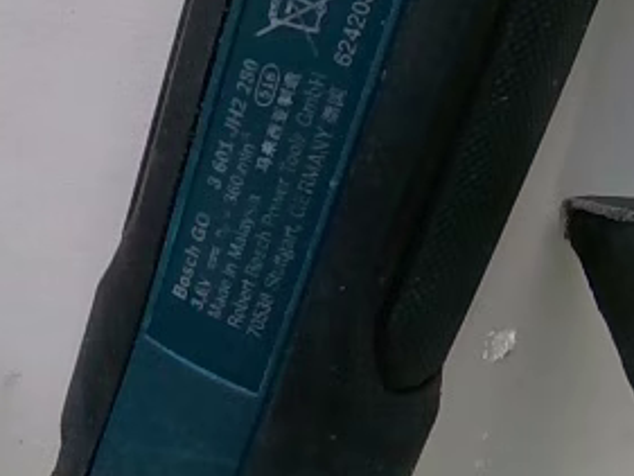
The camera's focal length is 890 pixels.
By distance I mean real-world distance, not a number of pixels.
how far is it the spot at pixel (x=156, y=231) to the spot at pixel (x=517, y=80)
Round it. approx. 4 cm
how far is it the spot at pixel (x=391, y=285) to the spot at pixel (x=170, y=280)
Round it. approx. 2 cm
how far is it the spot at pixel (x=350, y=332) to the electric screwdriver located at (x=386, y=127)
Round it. approx. 2 cm
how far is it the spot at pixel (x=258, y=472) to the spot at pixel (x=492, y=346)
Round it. approx. 4 cm
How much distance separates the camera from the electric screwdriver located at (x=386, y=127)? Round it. approx. 8 cm
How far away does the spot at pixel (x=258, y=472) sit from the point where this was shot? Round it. approx. 8 cm
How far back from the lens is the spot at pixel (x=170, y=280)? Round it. approx. 8 cm
